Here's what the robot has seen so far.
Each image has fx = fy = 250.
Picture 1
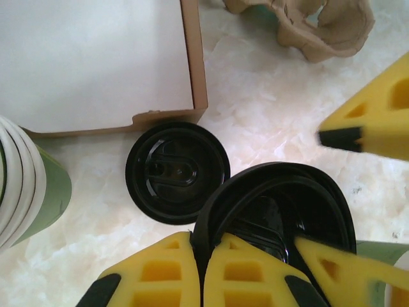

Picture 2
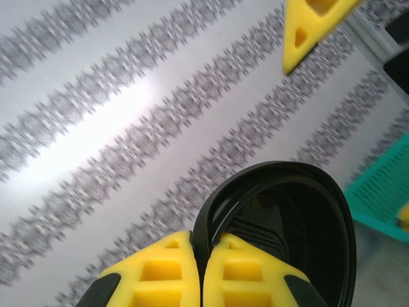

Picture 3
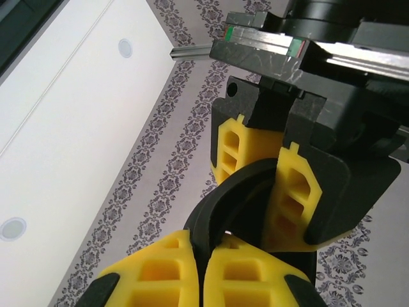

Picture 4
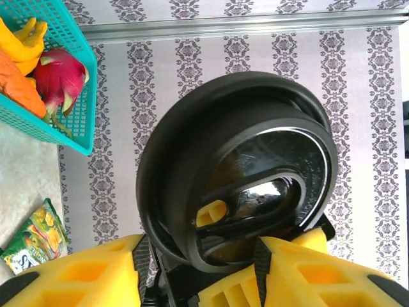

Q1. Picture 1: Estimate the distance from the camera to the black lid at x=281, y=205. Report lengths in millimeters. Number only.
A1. 119

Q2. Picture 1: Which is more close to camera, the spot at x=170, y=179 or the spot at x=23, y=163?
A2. spot at x=23, y=163

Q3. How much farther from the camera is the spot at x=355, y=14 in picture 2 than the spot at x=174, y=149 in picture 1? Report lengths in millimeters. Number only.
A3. 379

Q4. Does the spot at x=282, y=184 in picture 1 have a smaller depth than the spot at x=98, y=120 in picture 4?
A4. yes

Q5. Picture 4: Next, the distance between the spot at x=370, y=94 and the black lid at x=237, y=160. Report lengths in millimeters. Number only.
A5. 807

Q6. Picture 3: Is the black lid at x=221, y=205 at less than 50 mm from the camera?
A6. no

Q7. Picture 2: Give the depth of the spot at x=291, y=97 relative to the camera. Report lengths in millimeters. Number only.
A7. 567

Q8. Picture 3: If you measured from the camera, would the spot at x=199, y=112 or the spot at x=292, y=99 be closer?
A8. spot at x=292, y=99

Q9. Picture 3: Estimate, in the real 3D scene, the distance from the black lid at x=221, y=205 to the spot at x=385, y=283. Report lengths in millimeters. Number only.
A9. 449

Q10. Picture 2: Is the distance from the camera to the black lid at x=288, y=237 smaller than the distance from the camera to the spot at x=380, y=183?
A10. yes

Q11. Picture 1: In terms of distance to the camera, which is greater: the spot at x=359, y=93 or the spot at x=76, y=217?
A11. spot at x=76, y=217

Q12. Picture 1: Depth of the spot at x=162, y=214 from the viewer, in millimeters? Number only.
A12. 217

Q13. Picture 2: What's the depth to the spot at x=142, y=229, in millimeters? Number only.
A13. 450

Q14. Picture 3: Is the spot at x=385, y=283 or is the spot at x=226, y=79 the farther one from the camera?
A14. spot at x=226, y=79

